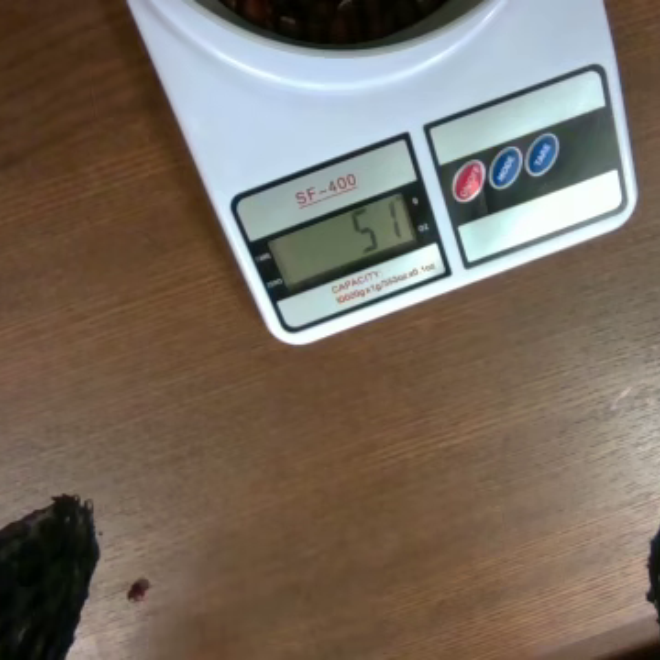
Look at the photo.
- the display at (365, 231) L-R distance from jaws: Left: 0.7 cm
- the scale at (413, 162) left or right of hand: Right
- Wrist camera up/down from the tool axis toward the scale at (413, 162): Up
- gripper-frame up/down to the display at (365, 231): Up: 0.8 cm
